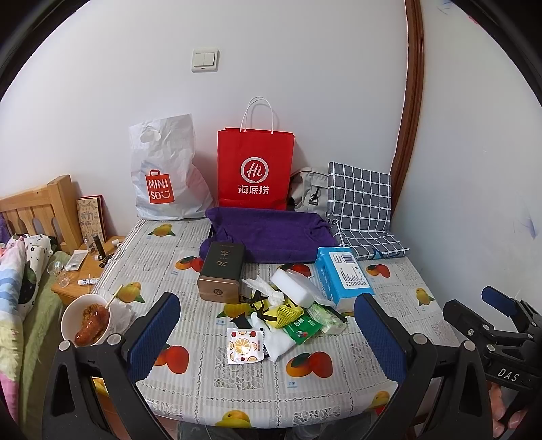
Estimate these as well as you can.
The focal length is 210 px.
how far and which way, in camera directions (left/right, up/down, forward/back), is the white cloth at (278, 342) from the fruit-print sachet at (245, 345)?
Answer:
Right by 5.5 cm, then up by 0.4 cm, then forward by 0.7 cm.
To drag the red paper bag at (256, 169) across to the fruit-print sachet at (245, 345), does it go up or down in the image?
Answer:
Down.
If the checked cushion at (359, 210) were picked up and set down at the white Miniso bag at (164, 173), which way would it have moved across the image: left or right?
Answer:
Left.
